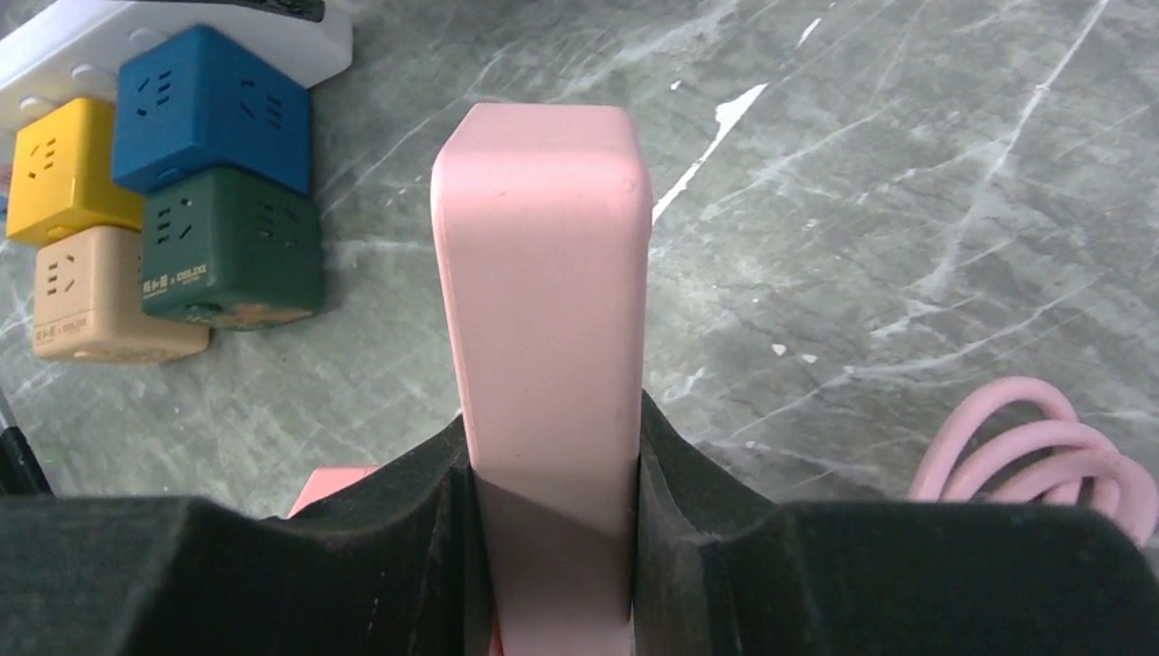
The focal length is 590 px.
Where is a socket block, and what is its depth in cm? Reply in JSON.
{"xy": [231, 253], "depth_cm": 24.7}
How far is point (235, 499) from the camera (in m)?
0.310
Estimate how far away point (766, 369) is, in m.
0.214
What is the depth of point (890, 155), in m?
0.203
